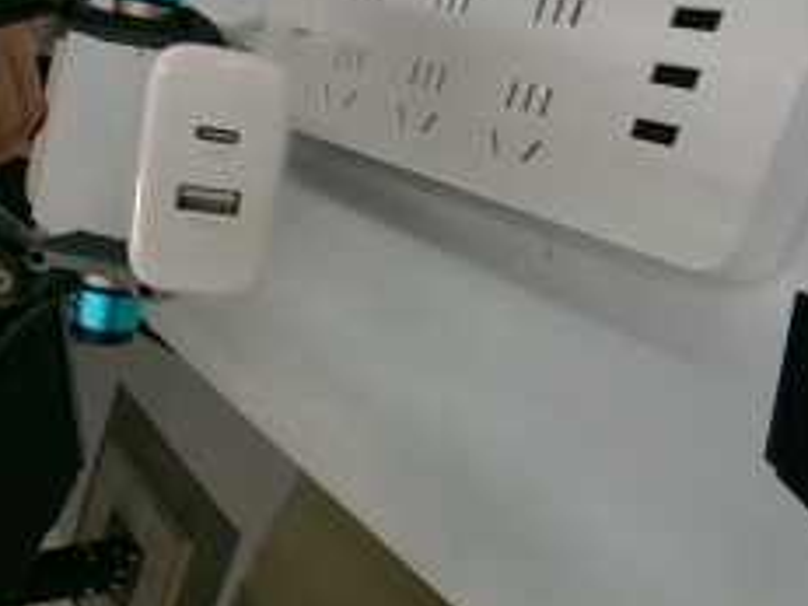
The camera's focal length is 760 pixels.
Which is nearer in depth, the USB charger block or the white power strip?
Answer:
the USB charger block
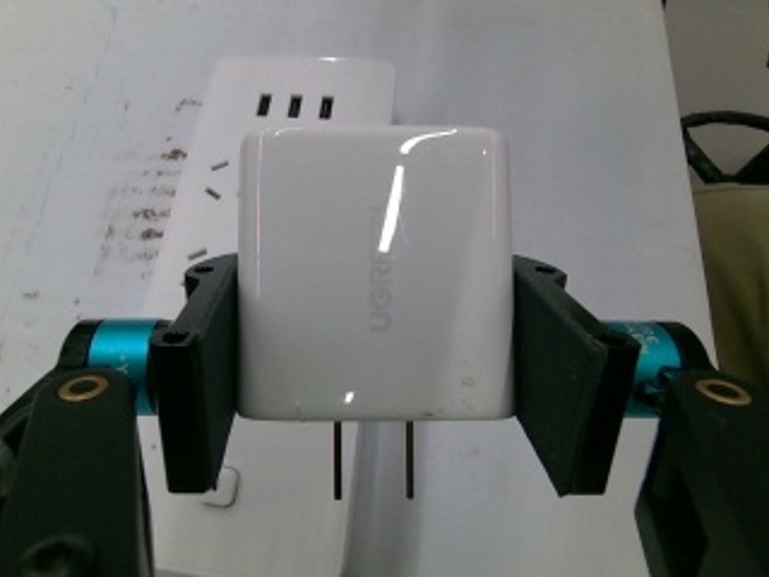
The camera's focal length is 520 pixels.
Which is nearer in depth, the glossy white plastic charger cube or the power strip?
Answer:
the glossy white plastic charger cube
